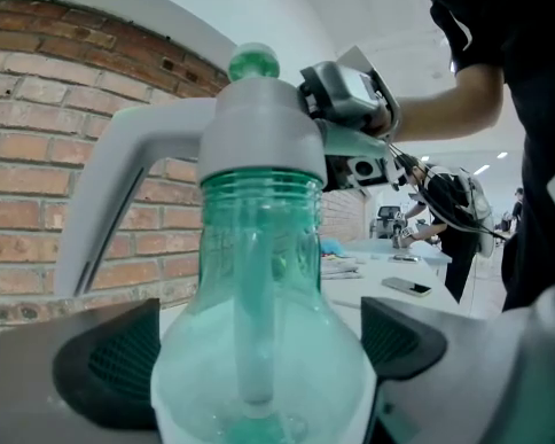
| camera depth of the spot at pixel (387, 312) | 8.3 cm |
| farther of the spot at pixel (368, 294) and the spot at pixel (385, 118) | The spot at pixel (368, 294) |
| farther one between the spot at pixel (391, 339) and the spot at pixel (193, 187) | The spot at pixel (193, 187) |
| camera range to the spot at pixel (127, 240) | 28.0 cm |
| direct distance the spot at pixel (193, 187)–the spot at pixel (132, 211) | 16.0 cm |
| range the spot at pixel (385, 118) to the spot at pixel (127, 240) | 44.7 cm |
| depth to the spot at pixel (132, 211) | 28.9 cm |
